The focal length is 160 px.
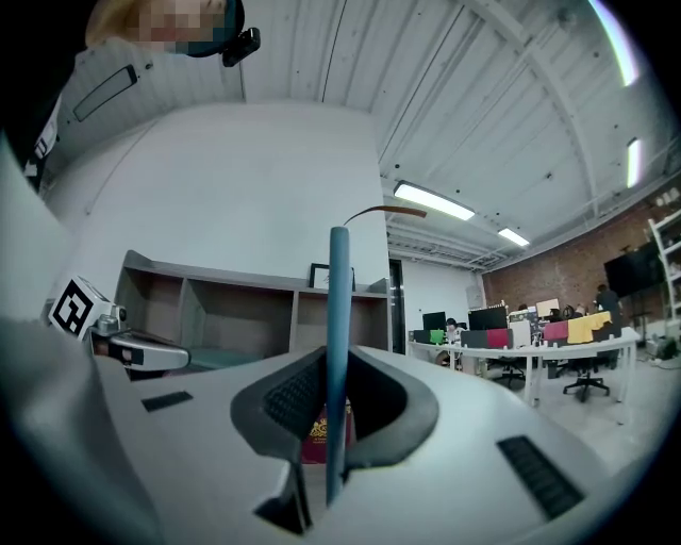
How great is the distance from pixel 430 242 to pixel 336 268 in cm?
338.8

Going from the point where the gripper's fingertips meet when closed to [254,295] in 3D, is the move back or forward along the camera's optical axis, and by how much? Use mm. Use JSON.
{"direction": "forward", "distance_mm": 373}

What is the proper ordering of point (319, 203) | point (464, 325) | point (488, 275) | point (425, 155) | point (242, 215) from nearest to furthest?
point (242, 215) → point (319, 203) → point (425, 155) → point (464, 325) → point (488, 275)

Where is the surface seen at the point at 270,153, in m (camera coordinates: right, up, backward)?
(-0.364, 0.591, -0.676)

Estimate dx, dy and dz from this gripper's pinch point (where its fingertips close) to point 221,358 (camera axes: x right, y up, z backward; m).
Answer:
(-0.311, -0.182, -0.228)

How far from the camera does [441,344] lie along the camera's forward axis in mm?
2344

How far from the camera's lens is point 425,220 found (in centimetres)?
253.4

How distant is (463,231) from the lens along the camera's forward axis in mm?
2664

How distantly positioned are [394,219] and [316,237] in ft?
7.569

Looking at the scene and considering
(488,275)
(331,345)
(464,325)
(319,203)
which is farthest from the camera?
(488,275)

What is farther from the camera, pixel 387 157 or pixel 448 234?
pixel 448 234

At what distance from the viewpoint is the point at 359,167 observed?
775 mm

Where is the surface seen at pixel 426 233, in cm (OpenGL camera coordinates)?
(152.0, 64.9, -268.2)

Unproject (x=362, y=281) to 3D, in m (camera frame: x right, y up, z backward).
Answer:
(0.073, -0.044, -0.580)

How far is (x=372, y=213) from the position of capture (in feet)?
2.271

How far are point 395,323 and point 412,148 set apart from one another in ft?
10.107

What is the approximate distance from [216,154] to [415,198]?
1733mm

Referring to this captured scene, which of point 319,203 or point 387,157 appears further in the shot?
point 387,157

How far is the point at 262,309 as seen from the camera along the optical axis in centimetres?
47.3

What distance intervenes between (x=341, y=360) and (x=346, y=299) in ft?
0.115

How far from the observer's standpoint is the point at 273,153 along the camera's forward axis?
68.0 cm

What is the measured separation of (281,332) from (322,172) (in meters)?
0.711

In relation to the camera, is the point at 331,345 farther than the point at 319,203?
No

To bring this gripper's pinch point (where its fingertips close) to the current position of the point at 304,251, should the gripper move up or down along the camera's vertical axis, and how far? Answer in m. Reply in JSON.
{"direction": "up", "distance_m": 0.117}

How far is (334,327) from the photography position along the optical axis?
0.085m

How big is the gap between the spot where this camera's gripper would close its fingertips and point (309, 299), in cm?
42.2

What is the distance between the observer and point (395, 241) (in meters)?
3.242
